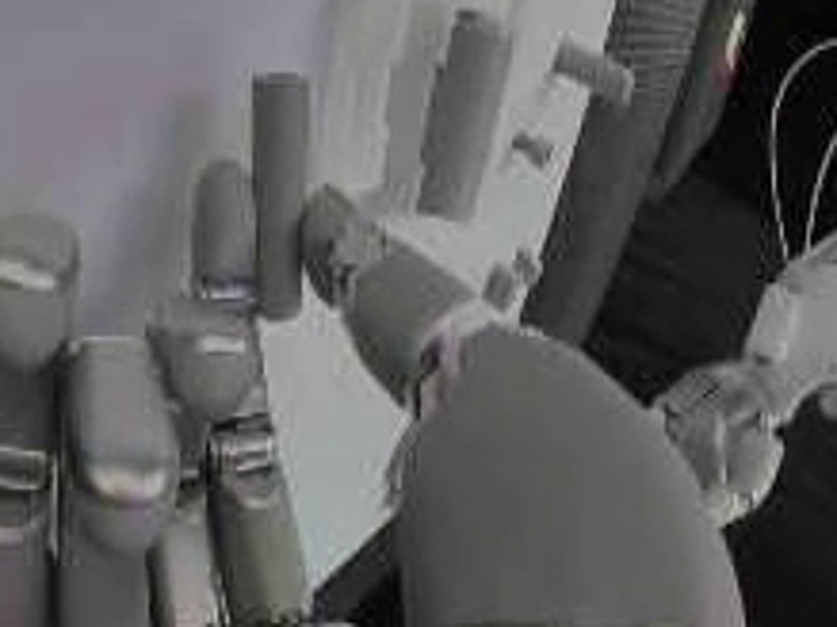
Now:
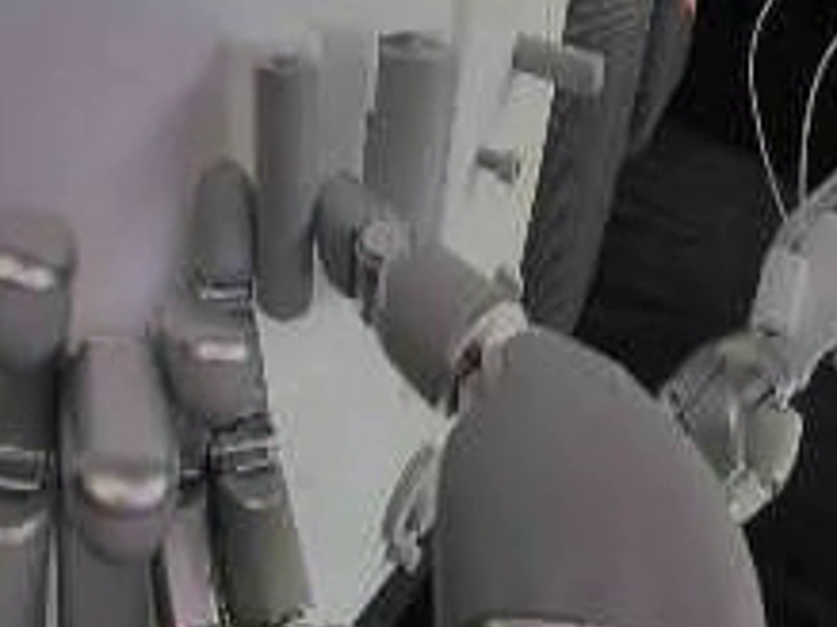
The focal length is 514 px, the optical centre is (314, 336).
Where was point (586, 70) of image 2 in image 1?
[619, 81]
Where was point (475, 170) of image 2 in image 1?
[512, 152]
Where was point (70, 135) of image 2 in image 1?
[218, 19]
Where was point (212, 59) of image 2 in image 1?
out of view
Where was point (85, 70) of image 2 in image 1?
out of view
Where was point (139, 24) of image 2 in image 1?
out of view
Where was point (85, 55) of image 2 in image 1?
out of view
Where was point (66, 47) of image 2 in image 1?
out of view
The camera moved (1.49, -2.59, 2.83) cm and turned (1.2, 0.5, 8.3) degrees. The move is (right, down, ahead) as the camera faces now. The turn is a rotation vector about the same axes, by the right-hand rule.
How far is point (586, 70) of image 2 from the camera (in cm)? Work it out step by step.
In image 1: (619, 81)
Lens distortion: too large to triangulate
Depth by eye ≈ 20.4 cm
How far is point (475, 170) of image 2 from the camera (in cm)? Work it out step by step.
In image 1: (512, 152)
Lens distortion: too large to triangulate
Depth by eye ≈ 23.2 cm
